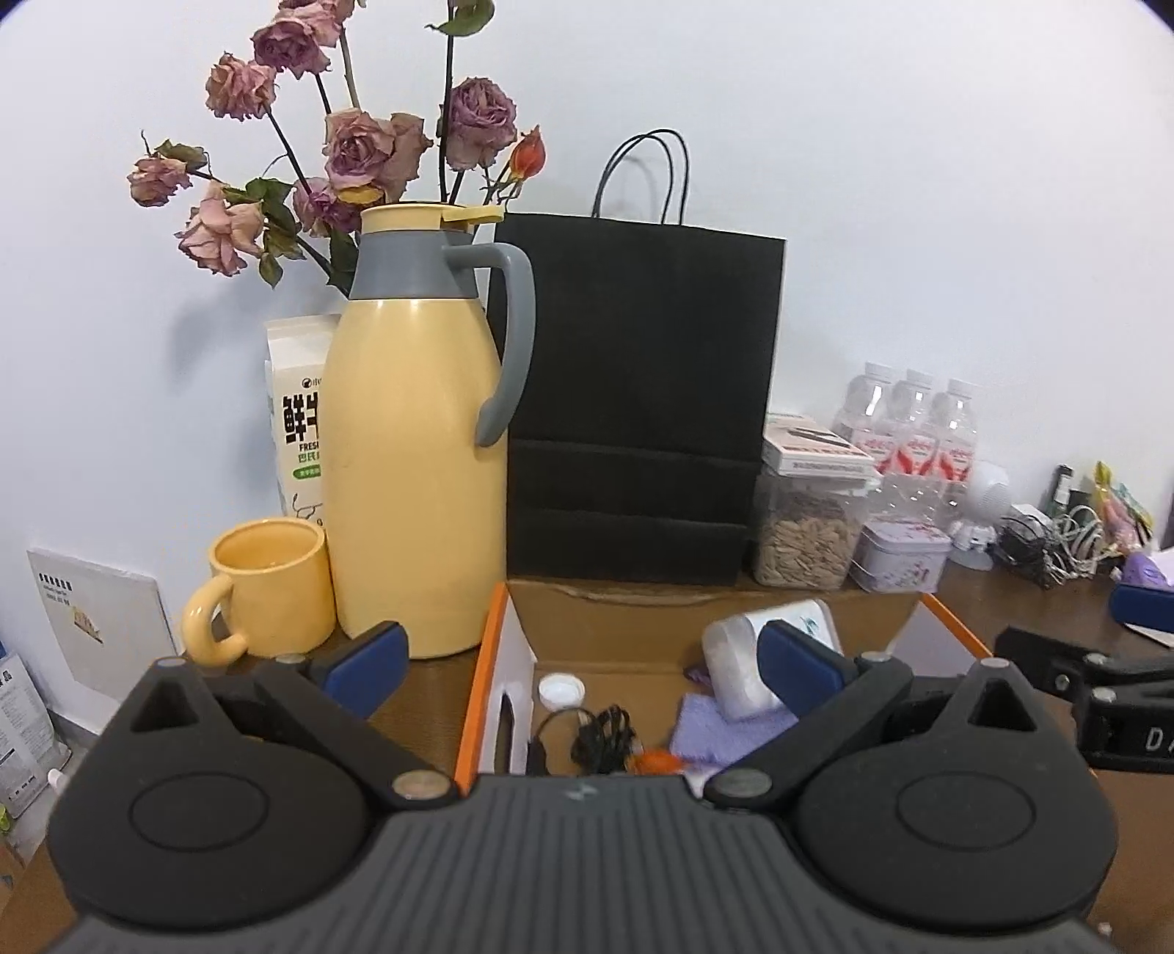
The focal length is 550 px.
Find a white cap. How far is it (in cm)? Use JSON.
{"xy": [560, 690], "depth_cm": 34.0}
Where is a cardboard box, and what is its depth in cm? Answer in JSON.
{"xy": [629, 641], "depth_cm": 37.0}
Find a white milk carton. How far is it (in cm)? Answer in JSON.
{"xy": [299, 343], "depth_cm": 39.6}
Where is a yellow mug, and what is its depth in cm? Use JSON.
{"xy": [271, 588], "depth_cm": 32.9}
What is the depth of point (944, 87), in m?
0.427
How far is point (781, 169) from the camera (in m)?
0.487
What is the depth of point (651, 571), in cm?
51.0
